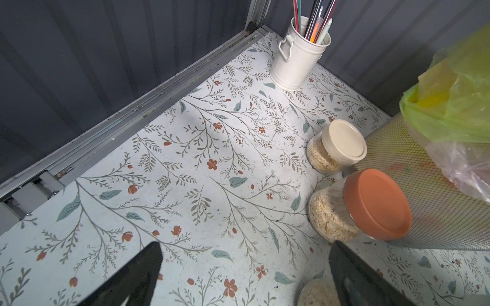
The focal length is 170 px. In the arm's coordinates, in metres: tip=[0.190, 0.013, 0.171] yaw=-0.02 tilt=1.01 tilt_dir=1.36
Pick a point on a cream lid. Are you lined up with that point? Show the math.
Cream lid: at (342, 139)
Spot straight below the gripper: (210, 253)
Offset right in the image ≈ 0.205 m
Offset up in the image ≈ 0.162 m
Image right, in the arm's axes = (cos(yaw), sin(yaw)) = (cos(-0.02), sin(-0.02)) = (1.000, -0.020)
Image up, in the arm's axes = (-sin(yaw), cos(yaw)) = (0.020, 1.000)
Move = offset right × image right + offset up × image up = 0.205 × (1.000, -0.020) + 0.162 × (0.020, 1.000) = (0.208, 0.158) m
Goal = tip + move = (0.190, 0.013) + (0.208, 0.158) = (0.398, 0.171) m
Length of the move = √(0.208² + 0.158²) = 0.261 m
Lined up (within 0.02 m)? 0.261 ≥ 0.02, so no
